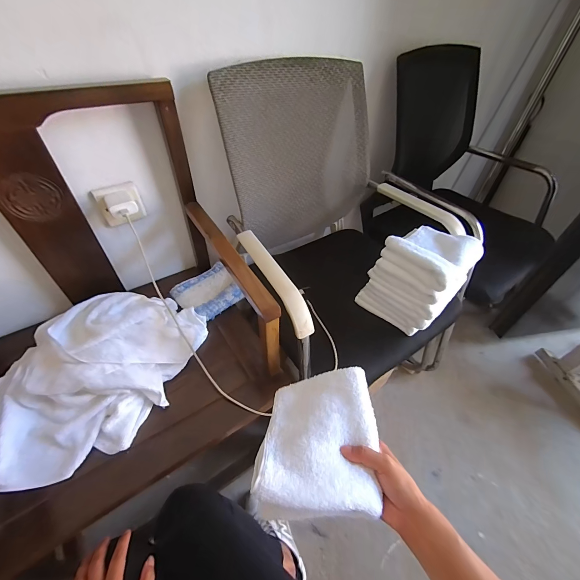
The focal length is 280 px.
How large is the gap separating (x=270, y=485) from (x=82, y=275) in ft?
2.034

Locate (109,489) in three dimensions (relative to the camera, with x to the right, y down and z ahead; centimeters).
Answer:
(-31.0, 34.1, 48.5)

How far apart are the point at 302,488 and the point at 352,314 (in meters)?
0.943

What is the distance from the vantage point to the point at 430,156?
1.140 meters

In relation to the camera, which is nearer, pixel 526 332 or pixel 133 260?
pixel 133 260

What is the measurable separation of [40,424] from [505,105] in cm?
188.2

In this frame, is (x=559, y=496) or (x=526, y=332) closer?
(x=559, y=496)

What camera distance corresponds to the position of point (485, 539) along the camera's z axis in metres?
0.784

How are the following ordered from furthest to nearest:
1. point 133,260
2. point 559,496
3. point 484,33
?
point 484,33, point 559,496, point 133,260

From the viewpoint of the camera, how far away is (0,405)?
1.697 ft

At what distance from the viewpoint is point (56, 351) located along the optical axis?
54.6cm

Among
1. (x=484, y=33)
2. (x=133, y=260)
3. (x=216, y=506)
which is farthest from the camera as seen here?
(x=484, y=33)

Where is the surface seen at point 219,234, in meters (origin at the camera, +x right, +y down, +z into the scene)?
(-0.150, -0.119, 0.603)

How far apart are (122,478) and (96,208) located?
530 mm

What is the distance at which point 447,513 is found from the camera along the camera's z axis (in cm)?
83.6

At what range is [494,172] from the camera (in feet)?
4.554

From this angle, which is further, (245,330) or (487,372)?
(487,372)

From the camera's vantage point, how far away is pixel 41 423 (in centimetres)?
51.9

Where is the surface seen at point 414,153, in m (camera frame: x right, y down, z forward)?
(0.503, -0.555, 1.149)

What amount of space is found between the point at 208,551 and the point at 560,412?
1.256 metres

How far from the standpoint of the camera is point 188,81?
0.575 meters

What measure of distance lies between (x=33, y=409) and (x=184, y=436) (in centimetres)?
28.3

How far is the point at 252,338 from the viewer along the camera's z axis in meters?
0.728
